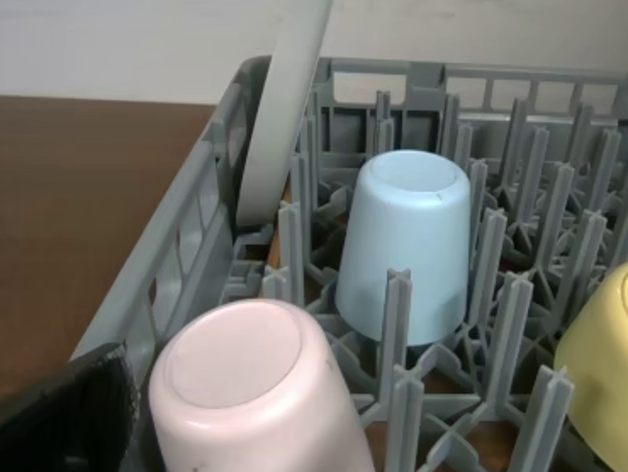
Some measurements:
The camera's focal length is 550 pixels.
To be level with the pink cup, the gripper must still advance 4.5 cm.
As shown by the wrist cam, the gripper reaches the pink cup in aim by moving down.
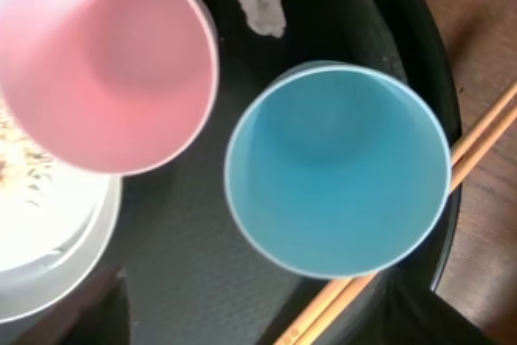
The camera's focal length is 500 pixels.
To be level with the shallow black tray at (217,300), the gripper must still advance 14.0 cm.
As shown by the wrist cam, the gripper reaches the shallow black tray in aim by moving down.
